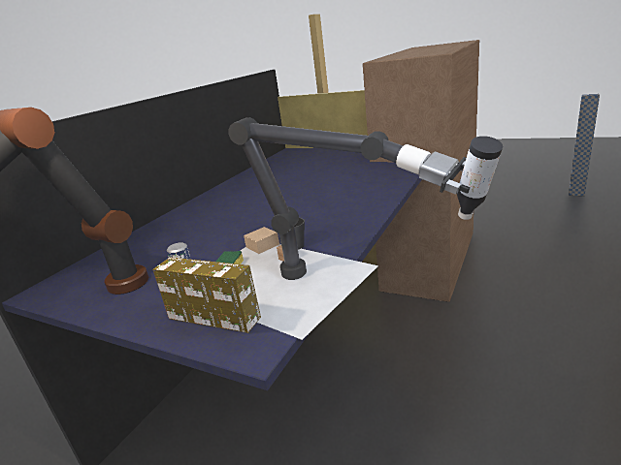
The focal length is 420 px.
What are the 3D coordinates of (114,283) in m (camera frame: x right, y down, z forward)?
(-0.548, 0.143, 1.183)

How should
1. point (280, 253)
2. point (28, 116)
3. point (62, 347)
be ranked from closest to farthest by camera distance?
point (28, 116) → point (280, 253) → point (62, 347)

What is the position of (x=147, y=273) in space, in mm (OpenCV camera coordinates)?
(-482, 121, 1243)

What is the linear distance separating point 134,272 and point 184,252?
0.728ft

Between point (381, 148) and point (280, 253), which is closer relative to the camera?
point (381, 148)

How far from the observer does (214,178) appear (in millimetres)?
2022

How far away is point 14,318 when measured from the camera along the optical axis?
50.14 inches

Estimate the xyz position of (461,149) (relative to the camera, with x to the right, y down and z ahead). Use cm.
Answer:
(75.8, -41.7, 212.0)

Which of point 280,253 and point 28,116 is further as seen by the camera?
point 280,253

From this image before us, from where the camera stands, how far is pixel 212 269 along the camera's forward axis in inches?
37.23

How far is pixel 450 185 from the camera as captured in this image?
86.1 cm

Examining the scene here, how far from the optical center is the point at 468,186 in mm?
859

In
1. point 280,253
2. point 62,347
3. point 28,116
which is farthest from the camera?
point 62,347

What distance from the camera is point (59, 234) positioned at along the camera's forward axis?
1.376 metres

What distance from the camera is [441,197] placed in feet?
6.501

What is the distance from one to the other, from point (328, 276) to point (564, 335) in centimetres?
135.7

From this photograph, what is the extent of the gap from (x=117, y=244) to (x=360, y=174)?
109.6 centimetres

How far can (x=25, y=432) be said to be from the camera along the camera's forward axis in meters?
1.775

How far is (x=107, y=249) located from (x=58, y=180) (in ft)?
0.750

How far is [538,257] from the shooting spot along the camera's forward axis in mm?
2492

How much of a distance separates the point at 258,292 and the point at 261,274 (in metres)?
0.090

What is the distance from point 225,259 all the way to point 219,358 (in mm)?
397
